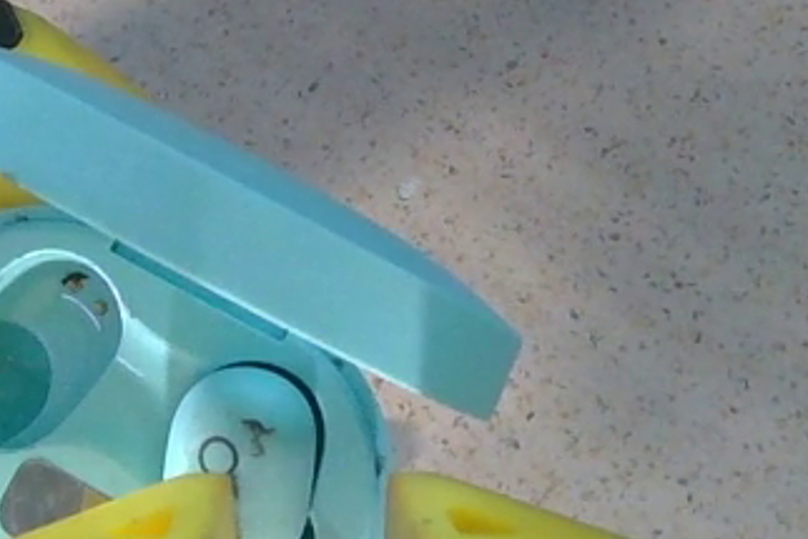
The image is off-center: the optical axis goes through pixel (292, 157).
(1) State the position of the lid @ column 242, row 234 relative to the fingertips of the gripper as x, y, z values in inches, with the camera axes being x right, y down, z forward.
Solution: [-0.2, -1.1, -0.8]
